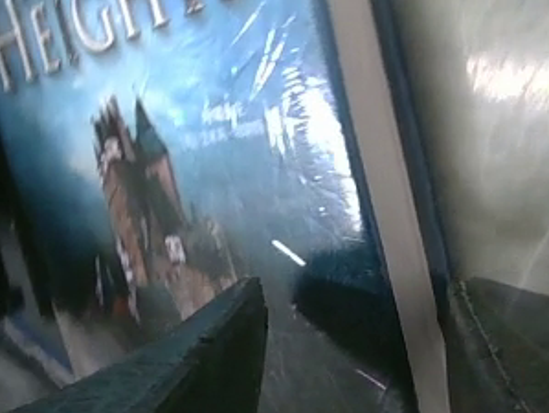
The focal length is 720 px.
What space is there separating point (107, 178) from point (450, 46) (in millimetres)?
100

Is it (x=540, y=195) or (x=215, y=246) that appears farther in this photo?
(x=215, y=246)

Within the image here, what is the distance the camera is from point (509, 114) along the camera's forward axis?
4.92 inches

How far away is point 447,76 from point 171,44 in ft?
0.190

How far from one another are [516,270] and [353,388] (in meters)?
0.040

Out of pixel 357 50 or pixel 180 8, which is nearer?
pixel 357 50

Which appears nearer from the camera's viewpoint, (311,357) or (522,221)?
(522,221)

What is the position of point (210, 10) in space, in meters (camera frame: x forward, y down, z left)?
(0.141, -0.038, 0.012)

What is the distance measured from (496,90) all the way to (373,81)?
22 mm

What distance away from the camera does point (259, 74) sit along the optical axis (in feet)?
0.450

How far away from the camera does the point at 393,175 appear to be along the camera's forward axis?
0.433 feet

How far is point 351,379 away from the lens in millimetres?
145

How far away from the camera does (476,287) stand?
143mm

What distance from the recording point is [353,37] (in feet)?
0.414

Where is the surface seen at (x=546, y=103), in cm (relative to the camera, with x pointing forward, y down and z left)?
(11.9, -1.8, -4.6)

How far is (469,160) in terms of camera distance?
0.445 feet

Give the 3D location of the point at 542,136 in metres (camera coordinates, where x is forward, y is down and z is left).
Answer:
(0.121, -0.012, -0.047)

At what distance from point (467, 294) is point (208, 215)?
0.062 metres

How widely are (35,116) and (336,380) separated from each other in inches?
4.74

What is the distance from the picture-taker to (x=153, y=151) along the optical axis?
0.172m

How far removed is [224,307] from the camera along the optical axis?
127mm
